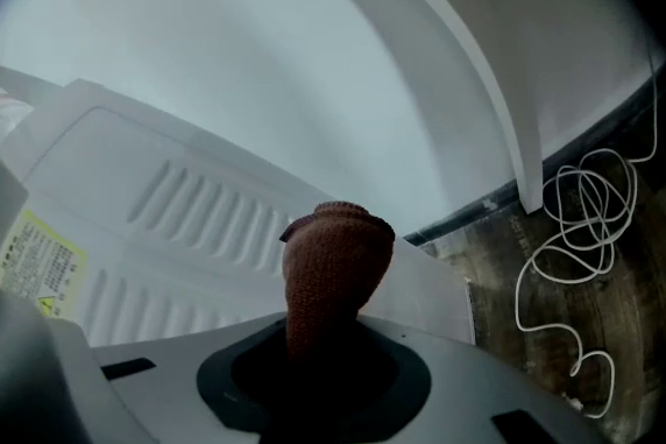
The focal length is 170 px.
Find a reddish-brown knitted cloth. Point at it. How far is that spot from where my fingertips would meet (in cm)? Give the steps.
Where the fingertips would meet: at (308, 309), depth ~ 10.7 cm
Reddish-brown knitted cloth: at (340, 247), depth ~ 7.8 cm
Forward = object depth - fingertip depth = 7.8 - 10.7 = -2.9 cm
Right of the fingertips ~ 1.7 cm
Down from the fingertips ~ -4.4 cm
Distance = sqrt(forward**2 + right**2 + down**2) = sqrt((-2.9)**2 + 1.7**2 + (-4.4)**2) = 5.5 cm
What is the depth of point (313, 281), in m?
0.078
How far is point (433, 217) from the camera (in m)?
0.462
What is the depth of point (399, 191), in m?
0.402
